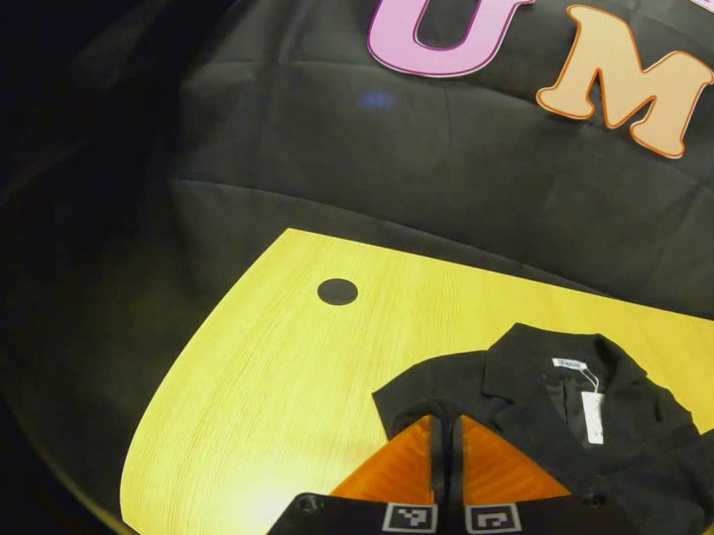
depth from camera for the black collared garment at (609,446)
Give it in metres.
0.189 m
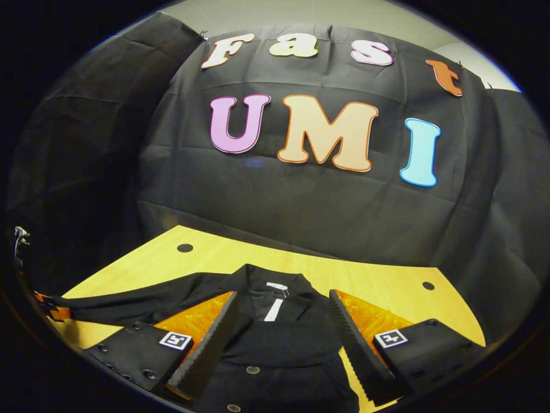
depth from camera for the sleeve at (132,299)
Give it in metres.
0.278 m
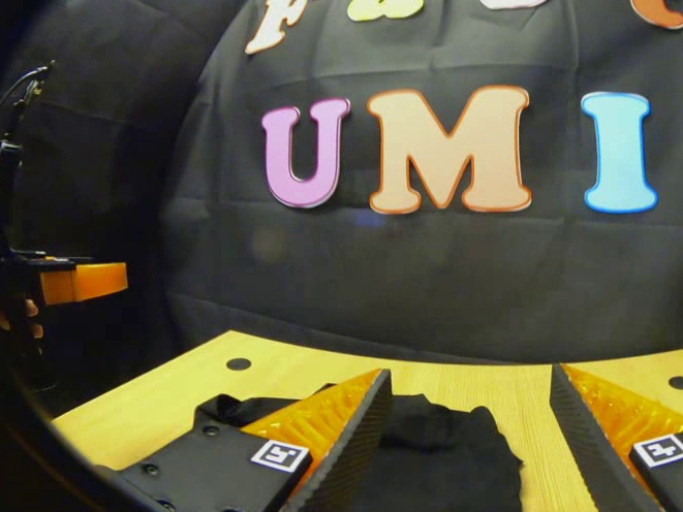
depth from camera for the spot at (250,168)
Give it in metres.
0.923 m
